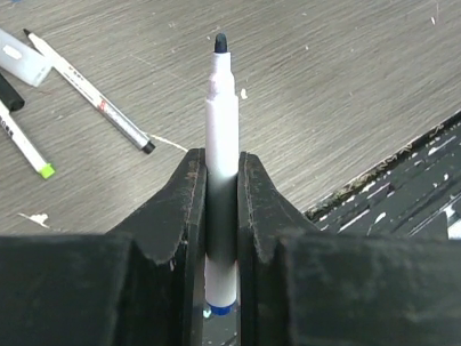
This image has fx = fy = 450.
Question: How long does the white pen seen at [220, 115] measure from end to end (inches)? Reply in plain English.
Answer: Roughly 3.2 inches at its longest.

